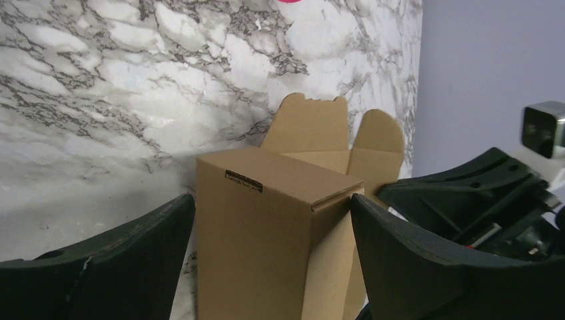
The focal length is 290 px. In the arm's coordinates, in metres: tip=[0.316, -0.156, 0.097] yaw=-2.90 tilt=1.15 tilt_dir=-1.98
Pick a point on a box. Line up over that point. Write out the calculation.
Box: at (275, 230)
Spot straight below the gripper: (271, 199)
Error right in the image ≈ -0.004 m
Error up in the image ≈ -0.013 m
Image right, in the arm's axes = (cos(yaw), sin(yaw)) = (cos(-2.90), sin(-2.90)) = (-0.971, -0.239)
Image up, in the arm's axes = (-sin(yaw), cos(yaw)) = (0.239, -0.971)
Move = error right × image right + error up × image up = -0.004 × (-0.971, -0.239) + (-0.013) × (0.239, -0.971) = (0.001, 0.014) m
Goal = tip + move = (0.316, -0.156) + (0.001, 0.014) = (0.317, -0.142) m
Distance to move = √(0.001² + 0.014²) = 0.014 m
Lined up before the move (within 0.02 m)? 0.014 < 0.02, so yes
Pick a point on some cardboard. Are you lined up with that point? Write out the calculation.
Cardboard: at (306, 136)
Spot straight below the gripper: (271, 199)
Error right in the image ≈ 0.081 m
Error up in the image ≈ 0.036 m
Image right, in the arm's axes = (cos(yaw), sin(yaw)) = (cos(-2.90), sin(-2.90)) = (-0.971, -0.239)
Image up, in the arm's axes = (-sin(yaw), cos(yaw)) = (0.239, -0.971)
Move = error right × image right + error up × image up = 0.081 × (-0.971, -0.239) + 0.036 × (0.239, -0.971) = (-0.070, -0.054) m
Goal = tip + move = (0.316, -0.156) + (-0.070, -0.054) = (0.246, -0.210) m
Distance to move = √((-0.070)² + (-0.054)²) = 0.088 m
Lined up (within 0.02 m)? 0.088 ≥ 0.02, so no
